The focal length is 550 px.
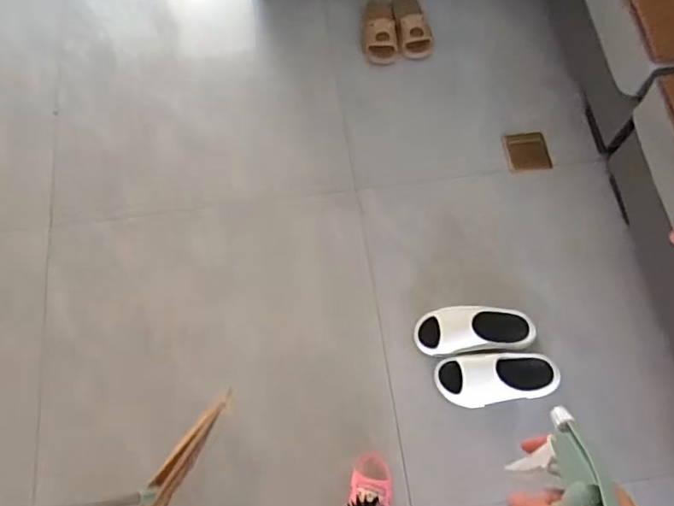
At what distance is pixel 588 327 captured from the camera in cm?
124.0

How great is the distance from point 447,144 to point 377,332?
562 mm

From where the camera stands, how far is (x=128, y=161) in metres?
1.526

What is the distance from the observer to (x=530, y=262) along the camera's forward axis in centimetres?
132.1

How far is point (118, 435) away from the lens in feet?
4.130

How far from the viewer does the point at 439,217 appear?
1.433 metres

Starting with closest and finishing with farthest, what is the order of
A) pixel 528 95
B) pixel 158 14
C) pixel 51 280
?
pixel 51 280 → pixel 528 95 → pixel 158 14

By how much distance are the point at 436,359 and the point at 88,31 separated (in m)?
1.432

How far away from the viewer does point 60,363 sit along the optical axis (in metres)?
1.331

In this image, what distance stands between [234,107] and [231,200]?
0.298 meters

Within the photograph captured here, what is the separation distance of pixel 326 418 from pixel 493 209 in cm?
65.8

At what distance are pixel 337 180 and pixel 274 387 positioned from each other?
0.561m

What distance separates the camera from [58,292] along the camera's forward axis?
4.638ft

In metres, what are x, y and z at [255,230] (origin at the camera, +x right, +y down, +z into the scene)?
(-0.209, -0.058, 1.432)

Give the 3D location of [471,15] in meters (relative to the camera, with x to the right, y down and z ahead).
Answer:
(0.401, -0.709, 1.643)

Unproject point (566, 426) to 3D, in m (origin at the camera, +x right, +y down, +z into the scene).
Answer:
(0.163, 0.122, 0.386)

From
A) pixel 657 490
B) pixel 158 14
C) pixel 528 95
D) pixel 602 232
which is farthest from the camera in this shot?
pixel 158 14

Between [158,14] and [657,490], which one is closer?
[657,490]

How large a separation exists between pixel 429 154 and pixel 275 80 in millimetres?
493

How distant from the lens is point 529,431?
3.998 feet

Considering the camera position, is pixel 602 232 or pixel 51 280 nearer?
pixel 602 232

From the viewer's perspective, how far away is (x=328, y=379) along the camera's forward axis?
1.278m
